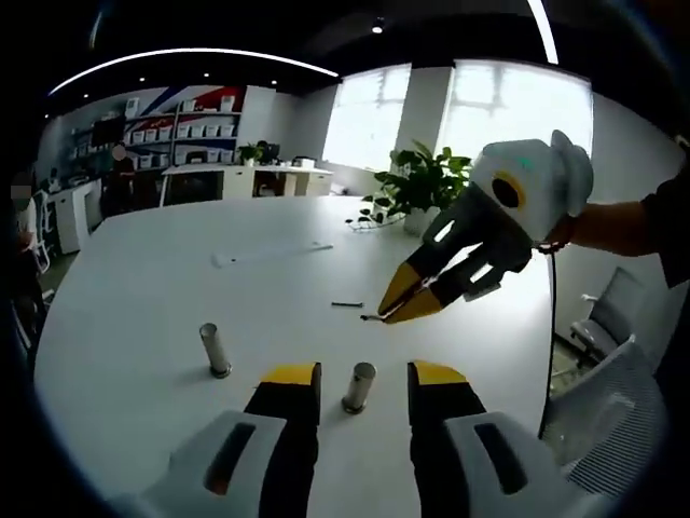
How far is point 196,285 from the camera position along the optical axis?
32.2cm

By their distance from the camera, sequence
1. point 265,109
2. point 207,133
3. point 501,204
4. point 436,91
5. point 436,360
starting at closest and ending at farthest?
point 501,204
point 436,360
point 436,91
point 207,133
point 265,109

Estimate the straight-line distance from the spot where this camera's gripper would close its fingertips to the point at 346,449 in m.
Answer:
0.12

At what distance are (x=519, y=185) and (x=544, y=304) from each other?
660 mm

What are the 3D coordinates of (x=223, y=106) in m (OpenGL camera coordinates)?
(-3.063, 3.551, -3.578)

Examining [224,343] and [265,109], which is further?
[265,109]

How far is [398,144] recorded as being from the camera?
2774mm

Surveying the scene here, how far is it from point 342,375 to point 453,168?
2.526 ft

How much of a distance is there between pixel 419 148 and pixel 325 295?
677mm

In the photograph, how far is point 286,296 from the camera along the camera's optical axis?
1.188 ft

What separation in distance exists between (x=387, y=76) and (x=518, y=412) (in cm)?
425.9

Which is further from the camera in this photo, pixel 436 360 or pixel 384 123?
pixel 384 123

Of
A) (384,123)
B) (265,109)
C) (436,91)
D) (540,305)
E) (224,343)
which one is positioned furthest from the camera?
(265,109)

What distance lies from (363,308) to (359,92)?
436.6 cm

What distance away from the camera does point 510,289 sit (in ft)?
1.89

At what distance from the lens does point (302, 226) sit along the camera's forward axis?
2.311 ft

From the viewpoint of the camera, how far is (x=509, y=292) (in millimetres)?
553

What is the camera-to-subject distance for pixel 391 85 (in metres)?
2.83

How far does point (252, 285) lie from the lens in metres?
0.36

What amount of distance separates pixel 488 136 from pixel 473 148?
24.4 centimetres

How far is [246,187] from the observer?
255.1 centimetres

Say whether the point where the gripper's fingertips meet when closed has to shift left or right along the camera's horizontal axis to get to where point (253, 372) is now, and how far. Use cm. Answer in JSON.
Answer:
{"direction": "left", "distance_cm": 12.1}

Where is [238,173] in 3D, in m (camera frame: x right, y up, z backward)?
(-1.502, 1.123, -2.418)

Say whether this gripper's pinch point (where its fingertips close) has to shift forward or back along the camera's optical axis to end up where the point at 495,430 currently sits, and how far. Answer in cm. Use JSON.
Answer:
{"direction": "back", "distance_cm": 6.9}

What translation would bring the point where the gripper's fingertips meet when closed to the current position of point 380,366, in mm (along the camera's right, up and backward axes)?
(23, -72, -152)

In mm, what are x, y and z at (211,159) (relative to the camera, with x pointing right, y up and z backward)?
(-3285, 2319, -3941)
